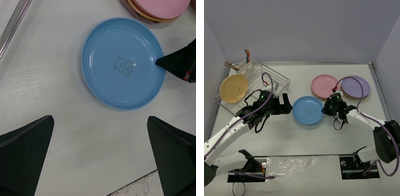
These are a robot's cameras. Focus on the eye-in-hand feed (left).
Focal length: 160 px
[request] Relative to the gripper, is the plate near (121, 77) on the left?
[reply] Nope.
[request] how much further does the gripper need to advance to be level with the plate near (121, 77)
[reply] About 7.3 inches along the axis.
